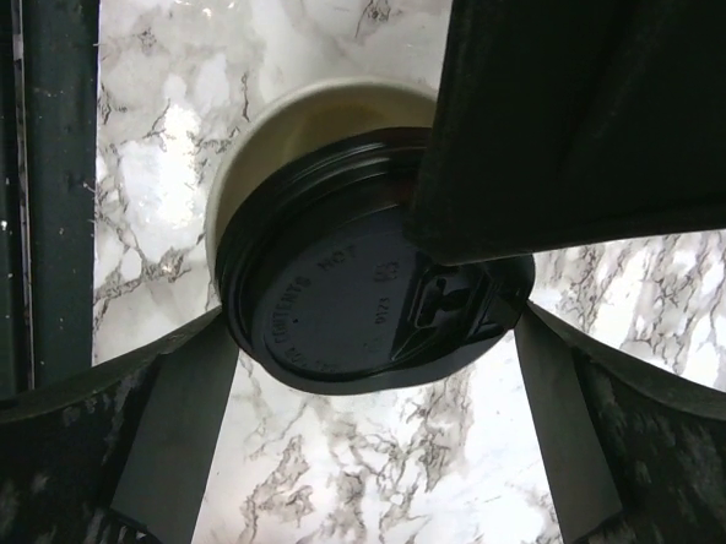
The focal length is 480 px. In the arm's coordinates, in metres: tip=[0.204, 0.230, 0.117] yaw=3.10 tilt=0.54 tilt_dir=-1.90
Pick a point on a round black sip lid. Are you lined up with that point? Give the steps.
Round black sip lid: at (336, 304)
Going straight down, the gripper lands at: (376, 316)
Gap right in the picture ≈ -0.013 m
Gap up in the picture ≈ 0.017 m
Picture right, in the arm's axes = (cos(yaw), sin(yaw)) = (cos(3.10), sin(3.10)) = (-0.999, 0.042)
Picture up, in the arm's axes = (-sin(yaw), cos(yaw)) = (-0.042, -0.999)
Move = gap right × picture right + gap up × picture up = -0.013 × (-0.999, 0.042) + 0.017 × (-0.042, -0.999) = (0.012, -0.018) m
Target = tip + move = (0.204, 0.230) + (0.012, -0.018) = (0.216, 0.212) m
Length of the move = √(0.012² + (-0.018)²) = 0.022 m
Lined up (within 0.02 m)? 0.022 ≥ 0.02, so no
